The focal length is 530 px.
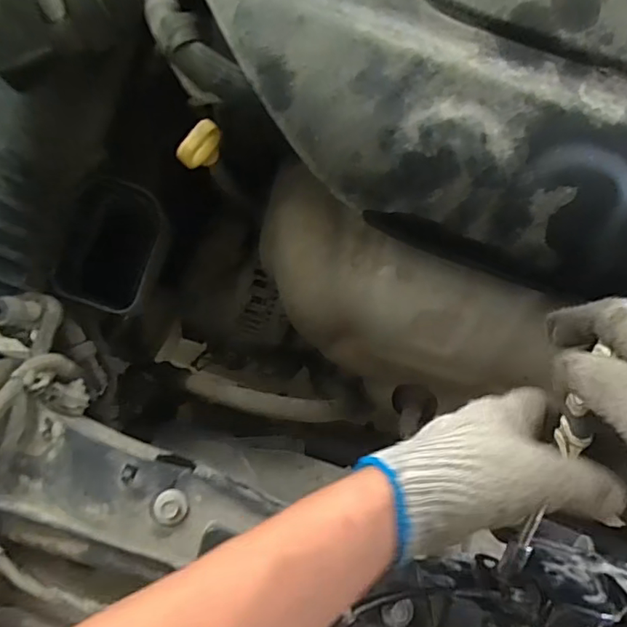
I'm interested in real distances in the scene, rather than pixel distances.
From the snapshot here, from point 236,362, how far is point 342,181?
491 millimetres

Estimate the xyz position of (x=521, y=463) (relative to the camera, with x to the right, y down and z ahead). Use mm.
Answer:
(105, 76, 270)

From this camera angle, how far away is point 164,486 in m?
0.323

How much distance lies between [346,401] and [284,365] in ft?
0.550

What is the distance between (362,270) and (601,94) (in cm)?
20.8

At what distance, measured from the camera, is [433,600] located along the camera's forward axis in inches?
12.57

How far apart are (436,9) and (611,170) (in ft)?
0.471

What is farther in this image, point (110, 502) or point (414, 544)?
point (110, 502)

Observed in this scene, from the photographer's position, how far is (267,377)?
0.817m

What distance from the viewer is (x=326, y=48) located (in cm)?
32.1

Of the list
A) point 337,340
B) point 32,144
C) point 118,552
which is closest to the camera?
point 118,552

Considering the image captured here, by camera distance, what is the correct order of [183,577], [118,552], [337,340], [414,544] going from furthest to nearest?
[337,340], [118,552], [414,544], [183,577]

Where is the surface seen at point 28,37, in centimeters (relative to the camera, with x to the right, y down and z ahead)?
(-18.0, -17.4, 33.7)

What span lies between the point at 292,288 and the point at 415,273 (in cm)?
10.7

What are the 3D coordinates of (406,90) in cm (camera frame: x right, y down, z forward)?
(5.7, -13.5, 32.4)

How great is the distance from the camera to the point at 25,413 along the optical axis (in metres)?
0.344

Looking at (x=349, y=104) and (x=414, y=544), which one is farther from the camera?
(x=349, y=104)

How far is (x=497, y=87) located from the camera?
1.051 ft

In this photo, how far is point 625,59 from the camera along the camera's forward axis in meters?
0.321

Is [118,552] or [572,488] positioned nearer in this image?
[572,488]

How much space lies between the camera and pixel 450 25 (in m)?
0.325

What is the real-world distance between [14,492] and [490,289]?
36.8 cm

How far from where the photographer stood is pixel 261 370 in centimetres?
81.2
